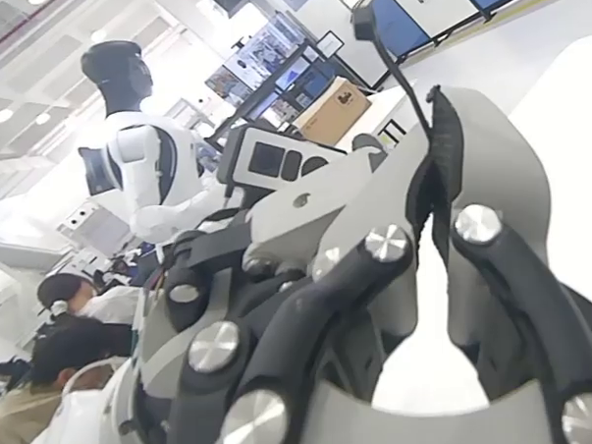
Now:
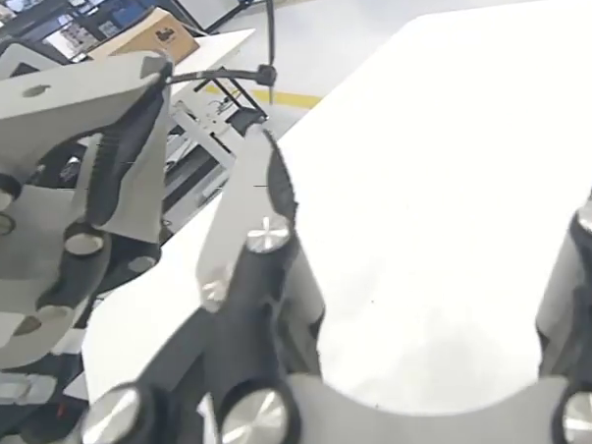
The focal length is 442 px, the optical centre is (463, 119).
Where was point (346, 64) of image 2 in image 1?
[499, 97]
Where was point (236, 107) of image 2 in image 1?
hidden
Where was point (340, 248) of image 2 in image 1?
hidden
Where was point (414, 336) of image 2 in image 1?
out of view
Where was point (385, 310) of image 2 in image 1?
out of view
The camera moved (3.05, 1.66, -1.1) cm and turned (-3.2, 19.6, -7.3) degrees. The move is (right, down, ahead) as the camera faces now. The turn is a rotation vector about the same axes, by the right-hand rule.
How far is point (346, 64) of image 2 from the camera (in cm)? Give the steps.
Match in image 1: (499, 97)
Lens distortion: small
With the camera's turn undone = (499, 97) rotated by (3.2, -19.6, 7.3) degrees = (350, 66)
Parallax in x = 350 - 346 = 4 px, too small to triangulate
Estimated depth ≈ 258.3 cm
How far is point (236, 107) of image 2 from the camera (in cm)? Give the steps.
Match in image 1: hidden, so can't triangulate
Estimated depth ≈ 255.7 cm
